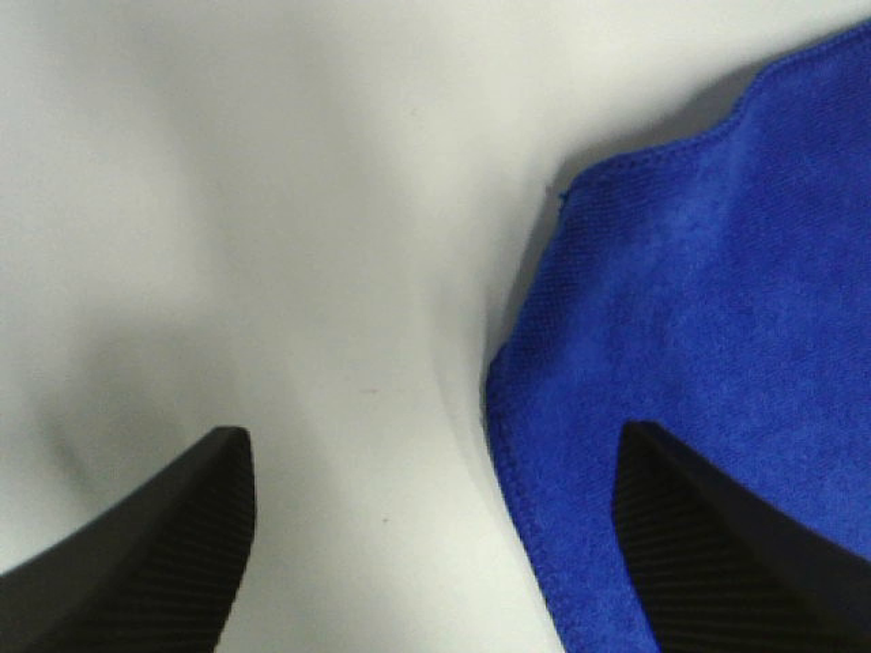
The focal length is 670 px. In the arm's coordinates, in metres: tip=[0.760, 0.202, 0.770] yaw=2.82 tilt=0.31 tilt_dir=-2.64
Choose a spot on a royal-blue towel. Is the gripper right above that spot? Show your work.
Royal-blue towel: at (697, 305)
Going straight down, the gripper lands at: (391, 405)
Gap right in the picture ~ 0.077 m
Gap up in the picture ~ 0.024 m
Picture right, in the arm's axes = (cos(yaw), sin(yaw)) = (cos(2.82), sin(2.82)) = (-0.949, 0.316)
Picture up, in the arm's axes = (-sin(yaw), cos(yaw)) = (-0.316, -0.949)
Move = gap right * picture right + gap up * picture up = 0.077 * (-0.949, 0.316) + 0.024 * (-0.316, -0.949) = (-0.081, 0.002) m
New position = tip + move = (0.760, 0.202) + (-0.081, 0.002) = (0.679, 0.204) m
Length of the move = sqrt((-0.081)**2 + 0.002**2) = 0.081 m
Lined up (within 0.02 m)? 0.081 >= 0.02, so no
